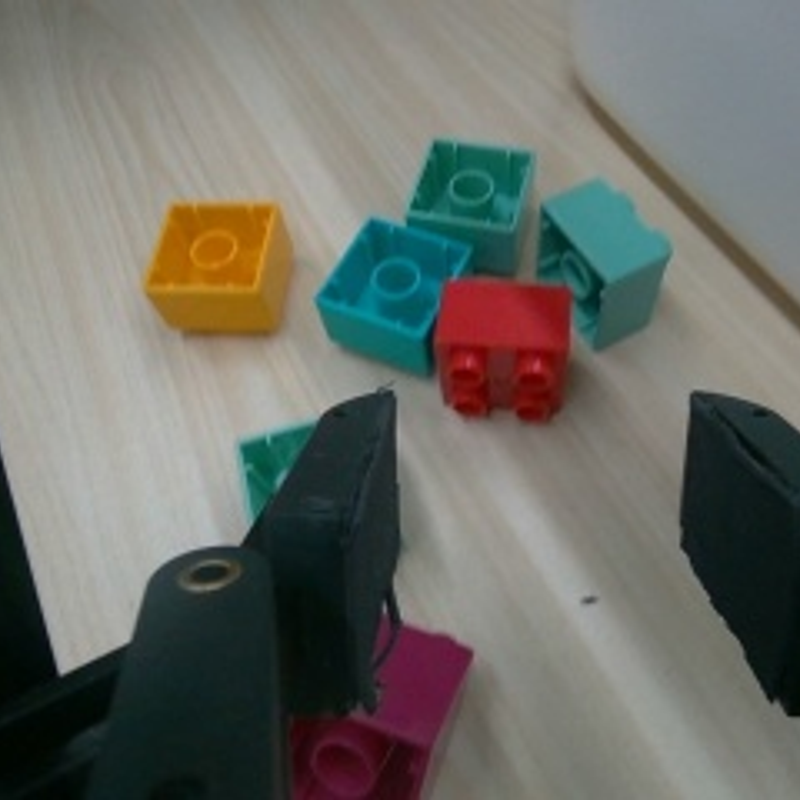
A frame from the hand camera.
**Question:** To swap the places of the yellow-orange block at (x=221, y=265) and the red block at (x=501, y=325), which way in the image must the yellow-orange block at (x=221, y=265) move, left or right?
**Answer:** right

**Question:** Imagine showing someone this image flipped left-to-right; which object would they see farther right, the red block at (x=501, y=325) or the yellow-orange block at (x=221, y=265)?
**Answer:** the yellow-orange block

